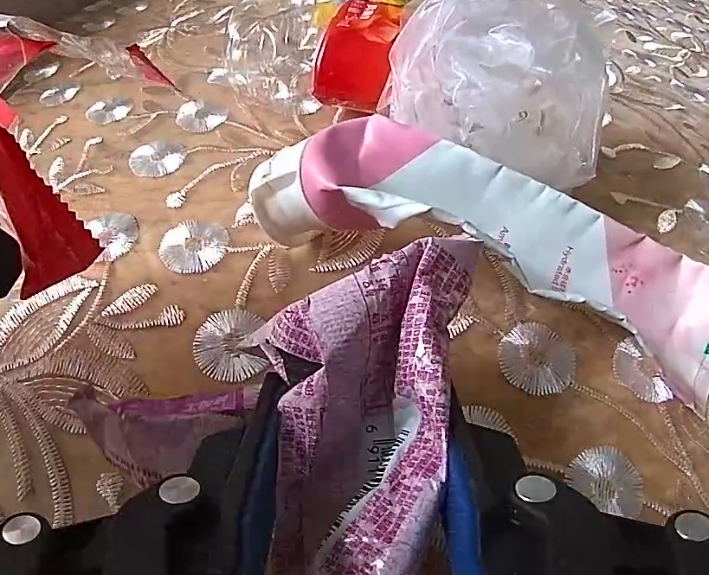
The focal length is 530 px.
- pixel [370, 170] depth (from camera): 0.152 m.
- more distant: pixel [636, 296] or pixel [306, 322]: Pixel [636, 296].
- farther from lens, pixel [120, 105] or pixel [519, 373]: Pixel [120, 105].
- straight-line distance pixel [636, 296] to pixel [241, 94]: 0.193 m.
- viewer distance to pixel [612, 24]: 0.328 m.
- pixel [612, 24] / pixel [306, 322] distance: 0.359 m.
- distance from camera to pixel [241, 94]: 0.239 m.
